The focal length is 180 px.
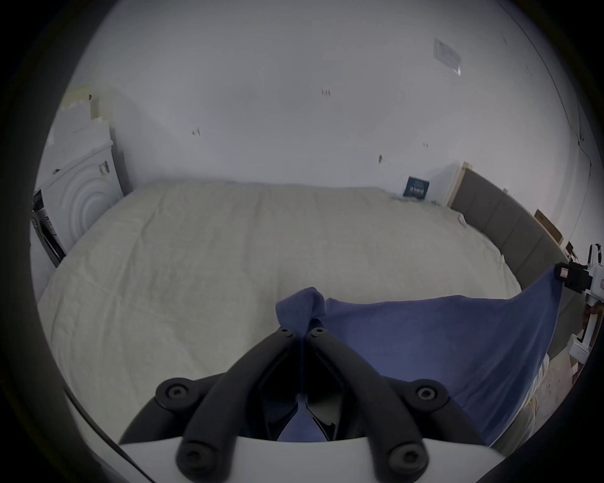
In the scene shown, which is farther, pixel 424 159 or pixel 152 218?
pixel 424 159

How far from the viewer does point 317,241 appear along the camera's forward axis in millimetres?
506

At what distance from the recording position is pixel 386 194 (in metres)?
0.880

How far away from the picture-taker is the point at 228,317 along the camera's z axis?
12.03 inches

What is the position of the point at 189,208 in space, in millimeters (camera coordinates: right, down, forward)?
(-428, -125, 581)

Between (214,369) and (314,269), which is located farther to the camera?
(314,269)

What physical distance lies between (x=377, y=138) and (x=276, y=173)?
55.7cm

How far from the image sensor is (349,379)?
0.053 metres

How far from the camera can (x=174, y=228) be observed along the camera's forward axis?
485 millimetres

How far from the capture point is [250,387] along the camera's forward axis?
0.049 m

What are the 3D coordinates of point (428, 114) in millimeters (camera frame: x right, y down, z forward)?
(681, -694, 639)

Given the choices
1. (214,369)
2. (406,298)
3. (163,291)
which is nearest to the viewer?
(214,369)

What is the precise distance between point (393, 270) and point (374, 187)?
2.097 ft

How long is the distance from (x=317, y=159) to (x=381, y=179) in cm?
38.3

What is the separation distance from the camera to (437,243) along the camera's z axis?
55.8 cm

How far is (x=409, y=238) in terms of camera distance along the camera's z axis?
567 millimetres

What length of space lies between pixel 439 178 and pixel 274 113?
3.410 feet

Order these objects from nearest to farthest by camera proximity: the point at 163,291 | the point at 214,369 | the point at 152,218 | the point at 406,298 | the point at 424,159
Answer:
the point at 214,369, the point at 163,291, the point at 406,298, the point at 152,218, the point at 424,159

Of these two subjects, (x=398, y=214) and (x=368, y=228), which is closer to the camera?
(x=368, y=228)

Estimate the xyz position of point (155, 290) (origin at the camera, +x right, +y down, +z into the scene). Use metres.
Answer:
(-0.341, 0.111, 0.311)

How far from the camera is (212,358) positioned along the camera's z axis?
0.785 ft

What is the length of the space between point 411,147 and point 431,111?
26.5cm

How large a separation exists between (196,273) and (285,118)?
2.460 feet
